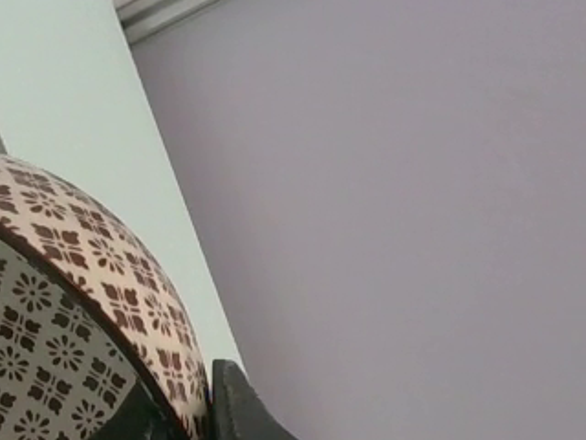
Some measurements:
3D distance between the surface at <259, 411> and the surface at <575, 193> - 53.7 cm
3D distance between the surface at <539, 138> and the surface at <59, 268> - 54.8 cm
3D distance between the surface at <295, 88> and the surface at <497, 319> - 25.3 cm
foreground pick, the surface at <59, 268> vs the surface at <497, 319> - the surface at <59, 268>
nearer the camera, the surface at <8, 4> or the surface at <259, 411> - the surface at <259, 411>
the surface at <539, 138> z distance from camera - 60.2 cm
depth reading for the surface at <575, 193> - 60.0 cm
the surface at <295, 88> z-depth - 63.4 cm
